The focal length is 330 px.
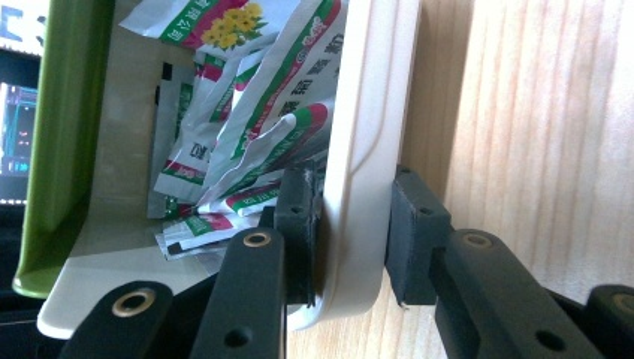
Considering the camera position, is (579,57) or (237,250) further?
(579,57)

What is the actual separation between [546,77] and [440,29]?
0.166 feet

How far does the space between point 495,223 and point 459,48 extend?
67 millimetres

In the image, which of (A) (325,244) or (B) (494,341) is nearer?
(B) (494,341)

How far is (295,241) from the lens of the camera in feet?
0.26

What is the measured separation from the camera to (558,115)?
94 millimetres

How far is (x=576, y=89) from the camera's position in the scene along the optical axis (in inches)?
3.59

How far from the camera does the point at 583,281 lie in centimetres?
8.6

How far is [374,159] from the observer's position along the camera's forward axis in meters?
0.09

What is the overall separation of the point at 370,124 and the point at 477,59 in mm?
60

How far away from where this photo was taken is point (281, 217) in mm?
79

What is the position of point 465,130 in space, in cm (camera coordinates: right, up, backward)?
(5.5, 1.8, -11.9)

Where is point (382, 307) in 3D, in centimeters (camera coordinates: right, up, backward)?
(2.9, -5.8, -14.7)

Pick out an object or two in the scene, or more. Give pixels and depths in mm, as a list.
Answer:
- box (367, 150): 89 mm

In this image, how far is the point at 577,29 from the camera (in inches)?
3.61

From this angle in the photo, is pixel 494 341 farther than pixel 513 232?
No

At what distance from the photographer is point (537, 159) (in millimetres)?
98

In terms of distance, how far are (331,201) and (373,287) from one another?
0.089 feet
